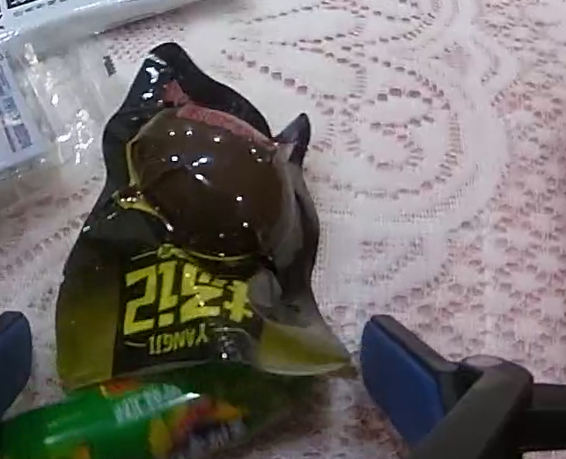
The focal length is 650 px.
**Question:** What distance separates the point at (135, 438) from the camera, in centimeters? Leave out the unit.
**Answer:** 13.0

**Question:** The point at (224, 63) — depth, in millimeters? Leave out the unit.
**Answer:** 222

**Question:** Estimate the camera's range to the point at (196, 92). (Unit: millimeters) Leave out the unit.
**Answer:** 175

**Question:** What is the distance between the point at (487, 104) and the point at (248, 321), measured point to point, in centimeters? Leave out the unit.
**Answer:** 12.4

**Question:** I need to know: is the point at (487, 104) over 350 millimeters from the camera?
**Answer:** no

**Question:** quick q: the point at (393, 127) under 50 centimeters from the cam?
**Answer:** yes

